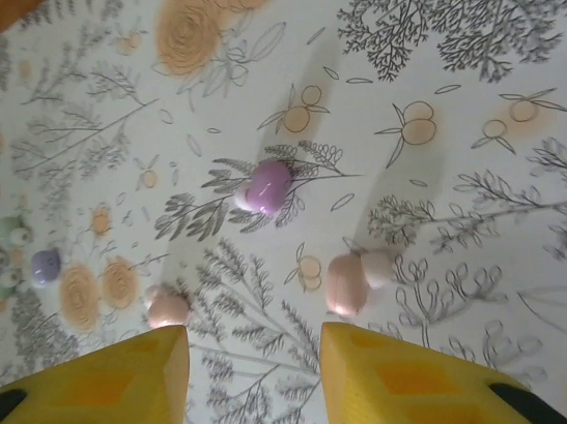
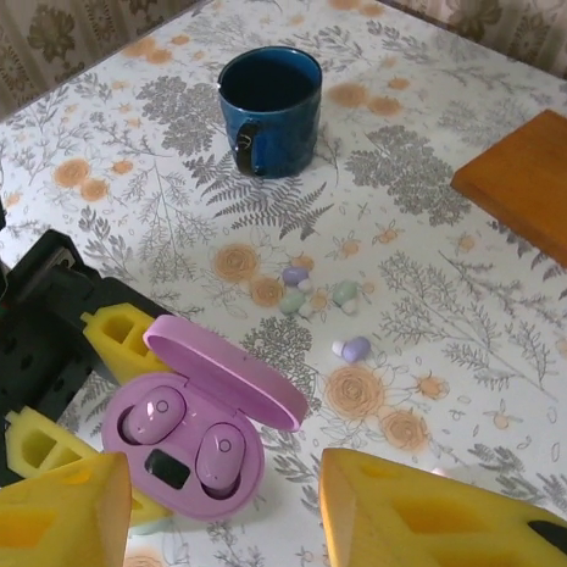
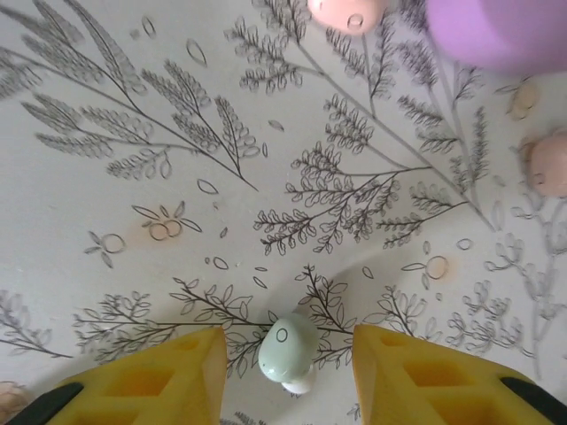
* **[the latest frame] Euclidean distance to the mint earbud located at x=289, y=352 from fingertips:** 1.3 cm
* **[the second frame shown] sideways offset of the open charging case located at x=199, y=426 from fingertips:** left by 0.8 cm
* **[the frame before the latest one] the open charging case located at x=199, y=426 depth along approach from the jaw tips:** 6.1 cm
